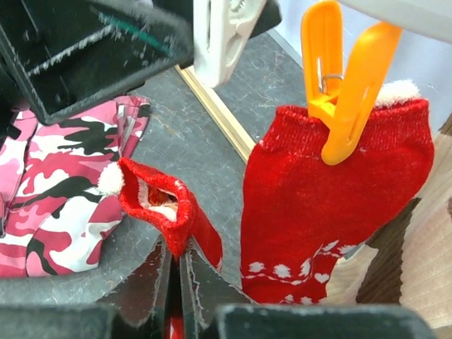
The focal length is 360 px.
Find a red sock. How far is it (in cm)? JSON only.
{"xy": [317, 205], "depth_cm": 16.6}
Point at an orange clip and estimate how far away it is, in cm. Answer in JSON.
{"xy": [341, 94], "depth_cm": 12.2}
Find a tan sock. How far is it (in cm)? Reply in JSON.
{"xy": [444, 263], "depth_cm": 14.8}
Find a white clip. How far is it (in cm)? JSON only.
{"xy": [214, 41], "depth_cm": 12.6}
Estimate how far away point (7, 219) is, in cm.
47.5
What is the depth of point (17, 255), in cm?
44.9
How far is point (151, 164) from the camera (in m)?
0.551
